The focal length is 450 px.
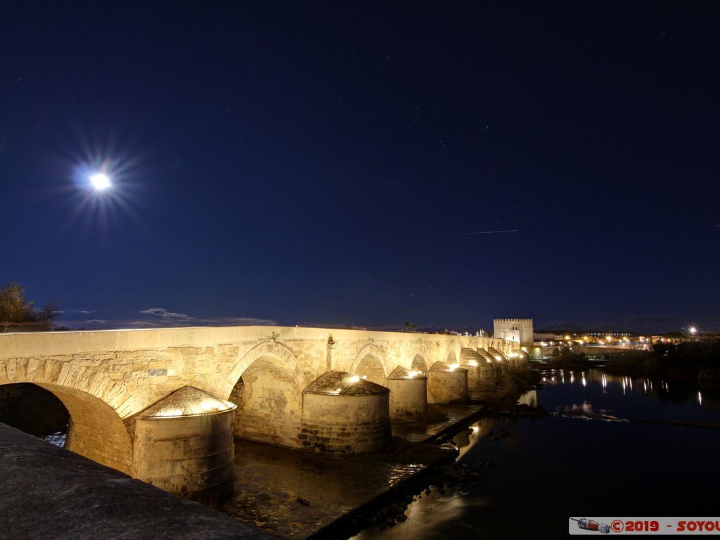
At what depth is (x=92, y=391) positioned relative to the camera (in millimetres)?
7156

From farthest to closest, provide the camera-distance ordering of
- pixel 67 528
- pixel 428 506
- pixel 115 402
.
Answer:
pixel 428 506
pixel 115 402
pixel 67 528

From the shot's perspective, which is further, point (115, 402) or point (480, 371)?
point (480, 371)

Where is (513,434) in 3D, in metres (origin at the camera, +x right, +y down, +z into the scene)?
(5.85, 6.29, 16.92)

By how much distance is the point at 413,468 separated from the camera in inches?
424

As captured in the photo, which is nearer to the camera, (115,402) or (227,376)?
(115,402)

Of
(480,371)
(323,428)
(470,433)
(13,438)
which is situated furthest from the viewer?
(480,371)

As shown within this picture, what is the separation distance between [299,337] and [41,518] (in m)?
11.1

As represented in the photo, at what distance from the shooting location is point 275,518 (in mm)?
7614

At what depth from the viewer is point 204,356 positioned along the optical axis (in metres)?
9.20

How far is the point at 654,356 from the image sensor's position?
160 ft

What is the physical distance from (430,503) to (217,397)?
16.3 feet

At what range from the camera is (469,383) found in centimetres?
2591

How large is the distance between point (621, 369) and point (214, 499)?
52092 mm

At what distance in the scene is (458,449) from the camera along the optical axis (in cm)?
1395

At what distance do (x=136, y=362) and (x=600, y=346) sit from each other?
279ft

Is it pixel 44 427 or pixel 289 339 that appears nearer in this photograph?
pixel 289 339

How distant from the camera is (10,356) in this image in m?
6.21

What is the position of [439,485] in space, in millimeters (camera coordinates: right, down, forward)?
(1863, 5044, 10401)

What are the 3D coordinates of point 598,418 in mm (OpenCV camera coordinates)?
(11775, 7322, 21745)

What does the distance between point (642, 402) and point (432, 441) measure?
20663mm

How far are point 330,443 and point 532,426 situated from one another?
1120cm

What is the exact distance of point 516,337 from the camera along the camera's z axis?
70964 millimetres
